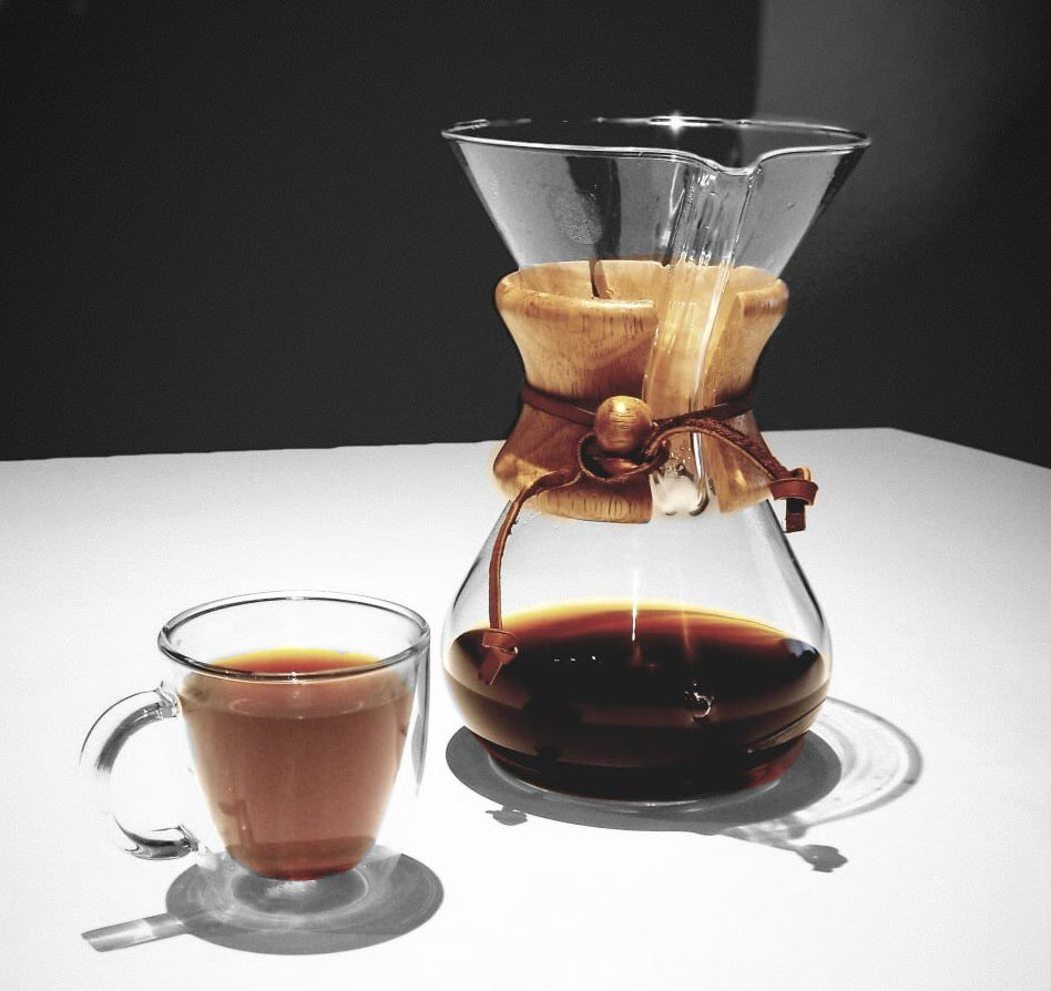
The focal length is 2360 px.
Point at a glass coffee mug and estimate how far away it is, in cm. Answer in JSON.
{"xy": [284, 728], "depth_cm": 68.9}
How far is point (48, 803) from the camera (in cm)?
77.4
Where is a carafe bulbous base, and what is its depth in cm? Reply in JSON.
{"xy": [642, 655], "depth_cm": 75.2}
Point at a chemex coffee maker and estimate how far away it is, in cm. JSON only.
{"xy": [643, 459], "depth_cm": 73.7}
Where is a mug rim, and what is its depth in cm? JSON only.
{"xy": [293, 598], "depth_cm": 75.1}
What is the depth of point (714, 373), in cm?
74.9
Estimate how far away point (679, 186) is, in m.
0.74
